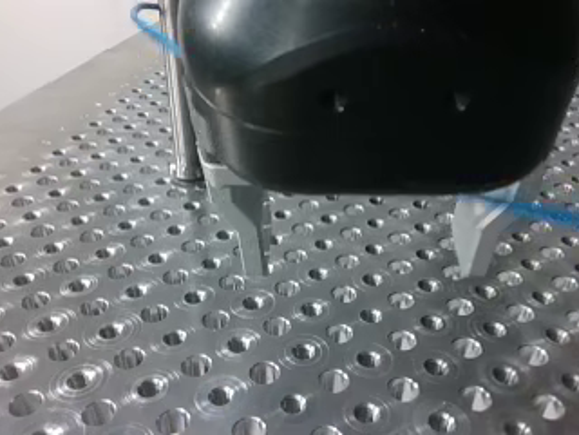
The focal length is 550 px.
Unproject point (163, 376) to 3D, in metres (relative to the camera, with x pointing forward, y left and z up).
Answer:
(0.158, 0.036, -0.045)

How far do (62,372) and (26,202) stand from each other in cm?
11.1

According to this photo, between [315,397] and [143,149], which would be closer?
[315,397]

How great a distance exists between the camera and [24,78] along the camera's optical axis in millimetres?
1276

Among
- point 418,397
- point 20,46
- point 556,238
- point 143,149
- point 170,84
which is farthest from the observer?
point 20,46

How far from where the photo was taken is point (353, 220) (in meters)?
0.234

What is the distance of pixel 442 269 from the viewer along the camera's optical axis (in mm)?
205

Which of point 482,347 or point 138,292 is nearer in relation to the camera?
point 482,347

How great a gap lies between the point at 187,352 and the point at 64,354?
0.118ft

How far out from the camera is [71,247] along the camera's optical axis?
0.700 feet

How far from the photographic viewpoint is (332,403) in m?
0.150

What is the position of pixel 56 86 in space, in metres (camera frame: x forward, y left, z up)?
(0.376, 0.152, 0.086)

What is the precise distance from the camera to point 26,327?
0.176m

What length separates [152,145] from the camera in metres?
0.301

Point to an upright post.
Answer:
[178,100]

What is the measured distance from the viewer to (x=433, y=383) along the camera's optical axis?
156 millimetres

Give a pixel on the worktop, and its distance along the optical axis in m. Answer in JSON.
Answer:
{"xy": [116, 361], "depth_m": 0.164}

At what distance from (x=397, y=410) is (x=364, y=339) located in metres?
0.028

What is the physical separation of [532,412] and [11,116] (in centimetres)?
30.9
